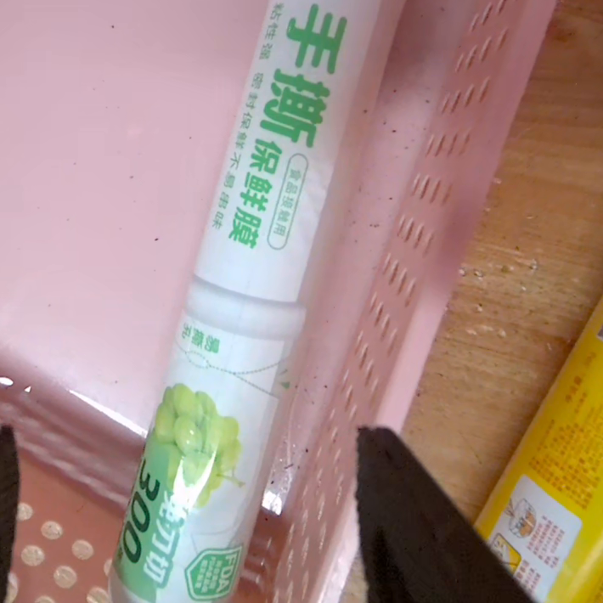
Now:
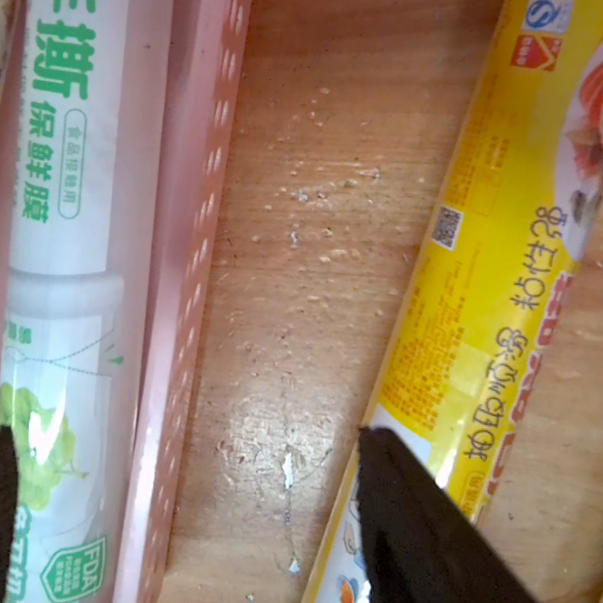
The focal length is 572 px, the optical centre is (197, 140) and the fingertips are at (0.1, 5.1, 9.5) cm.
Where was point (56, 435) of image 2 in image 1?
[224, 442]
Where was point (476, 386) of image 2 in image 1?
out of view
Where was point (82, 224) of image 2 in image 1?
[285, 257]
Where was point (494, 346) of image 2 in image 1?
out of view
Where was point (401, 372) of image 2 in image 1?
[554, 450]
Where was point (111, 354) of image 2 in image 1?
[283, 378]
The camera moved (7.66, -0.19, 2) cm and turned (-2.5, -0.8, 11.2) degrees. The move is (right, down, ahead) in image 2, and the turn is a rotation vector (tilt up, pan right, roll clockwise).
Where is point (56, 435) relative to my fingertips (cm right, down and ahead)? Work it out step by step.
Match in image 1: (224, 442)
Lens distortion: small
Corrected for the turn = (224, 442) rotated by (2.5, 0.8, -11.2) degrees = (286, 400)
Parallax in x = 286 - 56 = 230 px
Pixels from centre = 286 - 197 = 89 px
Depth = (focal length * move right - pixels from centre * move ahead) / parallax = (572 * 7.66 - 89 * 2) / 230 = (4381.52 - 178) / 230 = 4203.52 / 230 = 18.3 cm
Right of the camera ~ -4.5 cm
Down from the camera ~ 8.8 cm
From the fingertips = (right, down, depth) - fingertips = (-4.5, 8.8, 18.3) - (0.1, 5.1, 9.5) = (-4.6, 3.7, 8.8) cm
Between the fingers? no
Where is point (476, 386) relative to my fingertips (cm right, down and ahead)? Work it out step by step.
Match in image 1: out of view, so can't triangulate
Depth by eye ~ 15.9 cm
Right of the camera ~ 7.8 cm
Down from the camera ~ 6.4 cm
From the fingertips = (right, down, depth) - fingertips = (7.8, 6.4, 15.9) - (0.1, 5.1, 9.5) = (7.7, 1.3, 6.4) cm
Between the fingers? no
